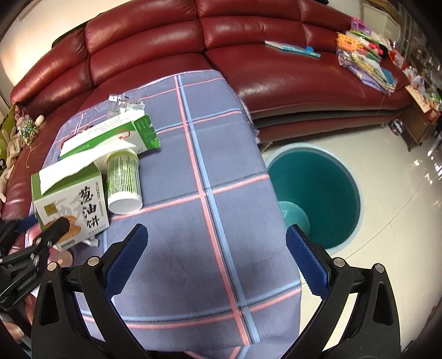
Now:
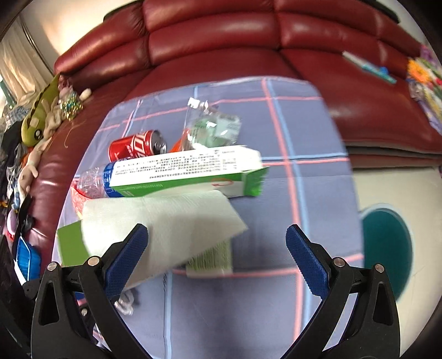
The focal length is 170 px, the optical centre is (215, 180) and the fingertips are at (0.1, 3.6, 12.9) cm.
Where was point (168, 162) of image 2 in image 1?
[92, 130]
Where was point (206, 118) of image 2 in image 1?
[120, 105]
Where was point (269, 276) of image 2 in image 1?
[176, 204]
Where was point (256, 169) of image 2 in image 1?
[140, 117]
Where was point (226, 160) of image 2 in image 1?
[123, 118]
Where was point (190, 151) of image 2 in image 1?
[105, 122]
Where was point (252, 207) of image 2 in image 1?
[158, 158]
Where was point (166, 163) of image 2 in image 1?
[91, 131]
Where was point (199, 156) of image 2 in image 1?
[109, 122]
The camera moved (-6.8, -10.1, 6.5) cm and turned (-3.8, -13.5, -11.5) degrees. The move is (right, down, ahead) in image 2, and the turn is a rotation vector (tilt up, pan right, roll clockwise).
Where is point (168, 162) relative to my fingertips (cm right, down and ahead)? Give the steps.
Same point in image 1: (92, 130)
Lens distortion: too large to triangulate
Depth by eye ≈ 16.3 cm
Right of the camera ≈ -4.7 cm
Down from the camera ≈ -1.8 cm
Offset = (right, down, depth) − fingertips = (-4.7, -1.8, 16.3) − (0.1, 3.6, 12.9) = (-4.8, -5.4, 3.4) cm
If I closed now, would that point be between the fingertips? no
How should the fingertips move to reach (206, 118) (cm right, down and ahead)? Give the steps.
Same point in image 1: (120, 105)
Lens distortion: too large to triangulate
Depth by eye ≈ 21.0 cm
Right of the camera ≈ -1.2 cm
Down from the camera ≈ -8.0 cm
Offset = (right, down, depth) − fingertips = (-1.2, -8.0, 21.0) − (0.1, 3.6, 12.9) = (-1.3, -11.6, 8.1) cm
If I closed now, would that point be between the fingertips? no
